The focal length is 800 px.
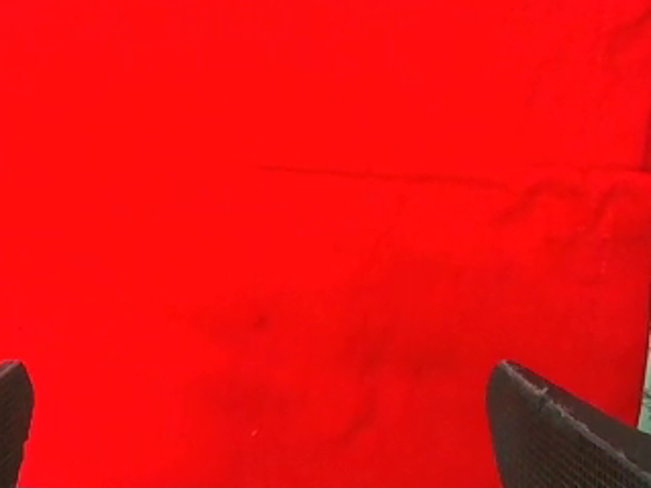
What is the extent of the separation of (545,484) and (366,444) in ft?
0.43

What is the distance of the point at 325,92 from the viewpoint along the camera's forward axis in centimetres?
24.4

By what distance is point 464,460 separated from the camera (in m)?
0.25

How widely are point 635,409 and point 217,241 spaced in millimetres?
134

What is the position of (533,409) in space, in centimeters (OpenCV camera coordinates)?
(3.2, 2.6, 12.6)

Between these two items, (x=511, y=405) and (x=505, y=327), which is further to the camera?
(x=505, y=327)

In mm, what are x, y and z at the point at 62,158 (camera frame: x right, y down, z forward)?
(-84, -27, 252)

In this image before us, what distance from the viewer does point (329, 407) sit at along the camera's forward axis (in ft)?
0.82

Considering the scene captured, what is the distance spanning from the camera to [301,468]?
25.1 centimetres

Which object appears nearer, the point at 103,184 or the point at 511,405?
the point at 511,405

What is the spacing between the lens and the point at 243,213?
0.25m

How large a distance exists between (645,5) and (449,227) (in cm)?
8.2

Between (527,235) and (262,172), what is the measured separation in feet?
0.27

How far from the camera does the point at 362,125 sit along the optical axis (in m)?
0.24

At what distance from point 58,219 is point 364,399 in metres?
0.11

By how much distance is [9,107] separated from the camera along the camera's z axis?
25.3 centimetres

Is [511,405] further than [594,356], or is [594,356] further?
[594,356]

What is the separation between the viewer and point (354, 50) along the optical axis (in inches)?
9.54

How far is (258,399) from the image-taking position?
0.25 metres

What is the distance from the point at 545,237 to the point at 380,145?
0.06 meters

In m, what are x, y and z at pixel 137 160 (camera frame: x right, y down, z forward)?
(-0.059, -0.026, 0.250)
